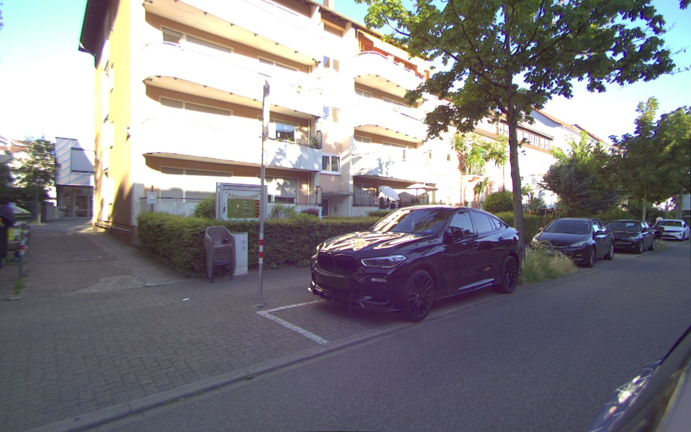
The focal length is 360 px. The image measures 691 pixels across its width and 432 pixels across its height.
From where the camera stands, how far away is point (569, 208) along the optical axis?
24.0 metres

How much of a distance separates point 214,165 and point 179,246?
7.68m

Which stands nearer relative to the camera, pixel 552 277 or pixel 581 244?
pixel 552 277

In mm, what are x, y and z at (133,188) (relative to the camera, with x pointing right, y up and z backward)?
(-7740, 849, -13352)

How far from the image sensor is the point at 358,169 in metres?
20.1

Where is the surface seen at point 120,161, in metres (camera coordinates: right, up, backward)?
(-9.81, 2.17, -15.86)

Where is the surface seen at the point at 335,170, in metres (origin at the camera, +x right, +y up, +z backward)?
(-0.32, 2.31, -20.62)

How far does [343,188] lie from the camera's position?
20729mm

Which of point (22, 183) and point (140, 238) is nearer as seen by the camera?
point (140, 238)

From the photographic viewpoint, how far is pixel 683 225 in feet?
79.0

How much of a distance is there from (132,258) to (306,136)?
1074cm

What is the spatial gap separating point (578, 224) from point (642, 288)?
7348mm

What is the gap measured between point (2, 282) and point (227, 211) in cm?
463

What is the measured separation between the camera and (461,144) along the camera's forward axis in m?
27.6

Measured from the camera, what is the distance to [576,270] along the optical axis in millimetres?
9676

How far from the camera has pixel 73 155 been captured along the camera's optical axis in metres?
34.9

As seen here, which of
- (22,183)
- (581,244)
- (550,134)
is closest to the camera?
(581,244)

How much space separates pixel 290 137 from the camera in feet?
67.5

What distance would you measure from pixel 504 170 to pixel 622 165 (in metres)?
14.0

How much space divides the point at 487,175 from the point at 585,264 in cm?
1914

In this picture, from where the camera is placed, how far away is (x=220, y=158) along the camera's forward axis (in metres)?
15.1

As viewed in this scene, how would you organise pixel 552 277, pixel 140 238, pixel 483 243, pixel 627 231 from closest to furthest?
1. pixel 483 243
2. pixel 552 277
3. pixel 140 238
4. pixel 627 231

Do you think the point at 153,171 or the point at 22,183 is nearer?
the point at 153,171
